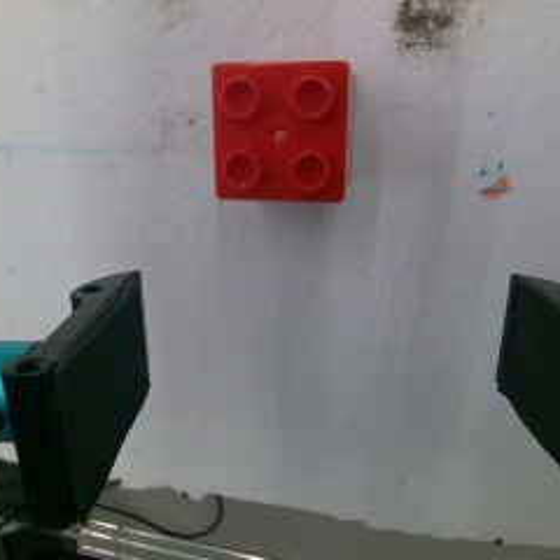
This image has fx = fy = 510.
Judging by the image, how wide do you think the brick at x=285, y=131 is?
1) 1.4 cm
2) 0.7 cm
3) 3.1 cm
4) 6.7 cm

3

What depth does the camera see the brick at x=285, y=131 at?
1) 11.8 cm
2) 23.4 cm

1

